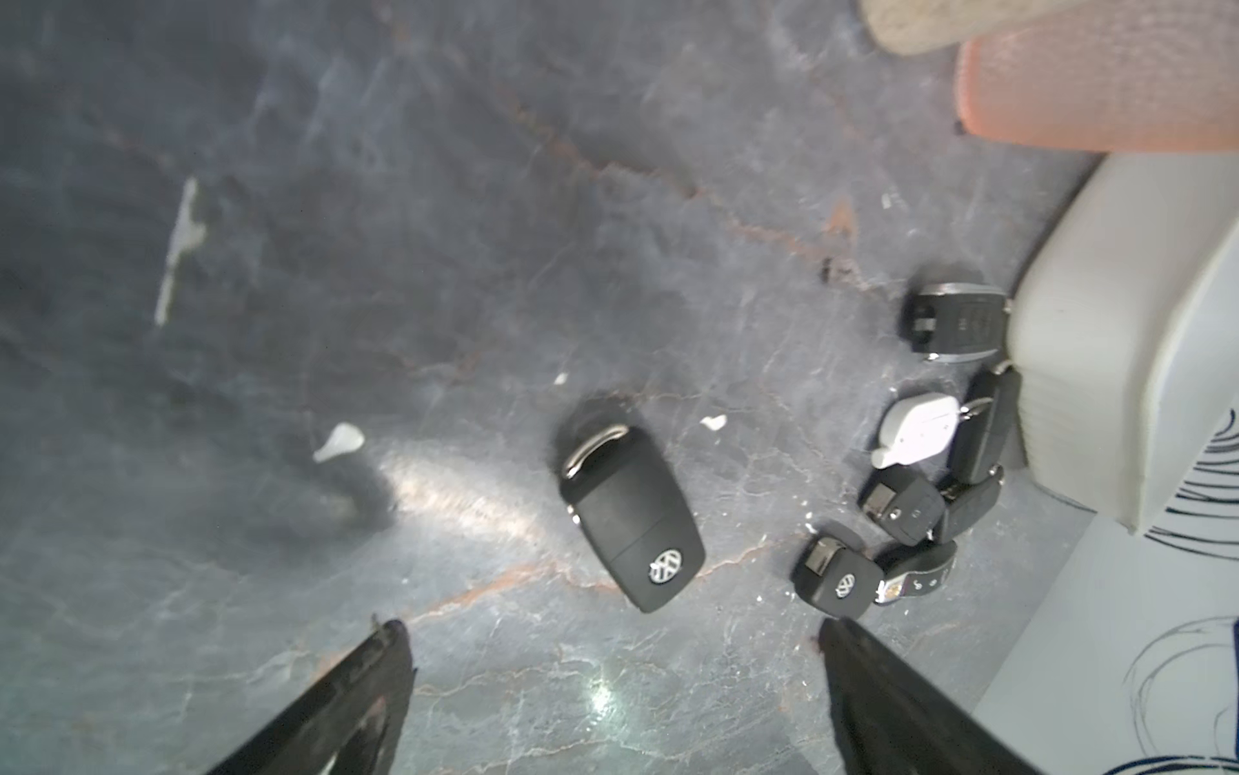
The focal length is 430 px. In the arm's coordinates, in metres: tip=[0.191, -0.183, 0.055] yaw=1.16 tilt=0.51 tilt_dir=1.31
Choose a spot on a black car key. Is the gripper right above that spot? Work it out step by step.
Black car key: pixel (621, 493)
Where the gripper would land: (538, 510)
Offset right in the picture ≈ 0.020 m
Offset up in the picture ≈ 0.009 m
Picture right, in the arm's axes = (cos(yaw), sin(yaw)) = (cos(1.16), sin(1.16)) = (0.399, 0.917)
Picture up, in the arm's axes = (-sin(yaw), cos(yaw)) = (-0.917, 0.399)
Move = offset right × picture right + offset up × picture up = 0.020 × (0.399, 0.917) + 0.009 × (-0.917, 0.399) = (0.000, 0.022) m
New position = tip + move = (0.191, -0.183) + (0.000, 0.022) = (0.191, -0.161) m
Distance to move = √(0.000² + 0.022²) = 0.022 m
Lined up (within 0.02 m)? 0.022 ≥ 0.02, so no
